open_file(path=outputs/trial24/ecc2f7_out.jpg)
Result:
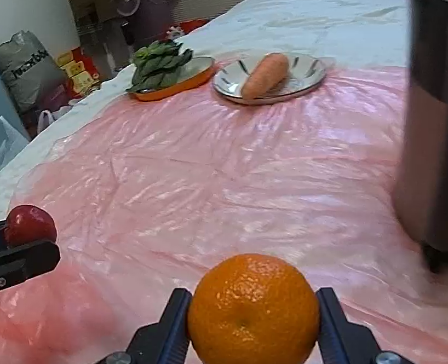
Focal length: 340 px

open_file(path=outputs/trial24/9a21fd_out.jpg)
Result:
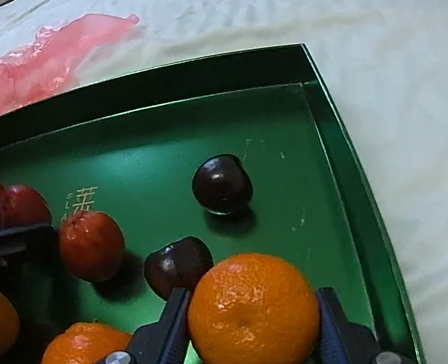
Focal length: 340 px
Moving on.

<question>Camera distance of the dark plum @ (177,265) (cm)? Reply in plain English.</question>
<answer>Somewhere near 12.5 cm.</answer>
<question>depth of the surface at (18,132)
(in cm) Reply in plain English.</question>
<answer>Depth: 25.0 cm.</answer>
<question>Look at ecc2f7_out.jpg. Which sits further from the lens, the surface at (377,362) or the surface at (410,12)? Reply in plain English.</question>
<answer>Looks like the surface at (410,12).</answer>
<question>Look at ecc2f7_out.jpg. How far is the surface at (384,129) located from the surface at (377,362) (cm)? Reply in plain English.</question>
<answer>Estimated: 36.4 cm.</answer>
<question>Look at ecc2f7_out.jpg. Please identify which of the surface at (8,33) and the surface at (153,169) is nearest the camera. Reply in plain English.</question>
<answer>Should be the surface at (153,169).</answer>
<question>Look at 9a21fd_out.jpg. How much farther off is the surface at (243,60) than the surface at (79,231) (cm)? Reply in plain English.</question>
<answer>Just about 8.7 cm.</answer>
